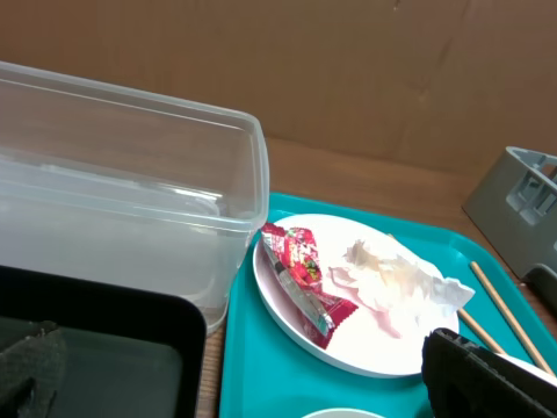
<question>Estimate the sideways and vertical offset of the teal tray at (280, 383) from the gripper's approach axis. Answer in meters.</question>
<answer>It's 0.024 meters right and 0.152 meters down.</answer>
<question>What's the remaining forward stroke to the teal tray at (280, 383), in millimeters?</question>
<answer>About 112 millimeters along the axis.</answer>
